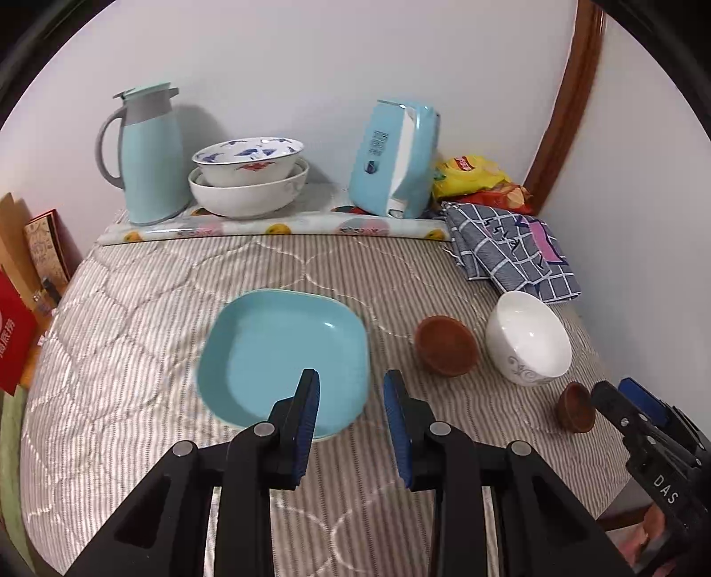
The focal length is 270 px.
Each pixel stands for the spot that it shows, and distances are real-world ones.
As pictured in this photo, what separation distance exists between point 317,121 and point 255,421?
49.2 cm

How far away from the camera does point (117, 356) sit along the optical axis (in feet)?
0.712

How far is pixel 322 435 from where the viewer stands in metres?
0.192

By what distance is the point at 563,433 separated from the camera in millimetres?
237

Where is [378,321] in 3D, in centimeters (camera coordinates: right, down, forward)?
(3.1, 1.5, 30.8)

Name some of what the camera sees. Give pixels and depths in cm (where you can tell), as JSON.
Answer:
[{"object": "blue square plate", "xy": [285, 355], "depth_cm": 25.0}, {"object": "white bowl", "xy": [529, 337], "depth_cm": 29.5}, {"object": "red bag", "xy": [13, 342]}, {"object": "smaller brown bowl", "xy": [576, 406], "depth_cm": 24.7}, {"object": "pale blue jug", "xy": [147, 156], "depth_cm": 27.8}, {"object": "checked cloth", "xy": [511, 244], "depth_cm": 39.7}]

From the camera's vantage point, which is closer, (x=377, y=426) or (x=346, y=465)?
(x=346, y=465)

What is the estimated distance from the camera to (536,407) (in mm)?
259

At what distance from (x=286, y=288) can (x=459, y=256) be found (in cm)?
26.4

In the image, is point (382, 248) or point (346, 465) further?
point (382, 248)

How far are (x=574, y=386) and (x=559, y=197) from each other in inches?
20.57

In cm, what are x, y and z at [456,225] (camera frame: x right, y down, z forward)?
(16.2, -12.8, 38.7)

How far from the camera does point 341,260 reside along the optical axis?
0.364 m

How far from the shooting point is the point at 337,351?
0.855 feet

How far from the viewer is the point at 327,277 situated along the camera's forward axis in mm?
340

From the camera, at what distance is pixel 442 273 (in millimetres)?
384

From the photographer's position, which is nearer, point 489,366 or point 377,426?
point 377,426

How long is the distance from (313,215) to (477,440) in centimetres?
36.5
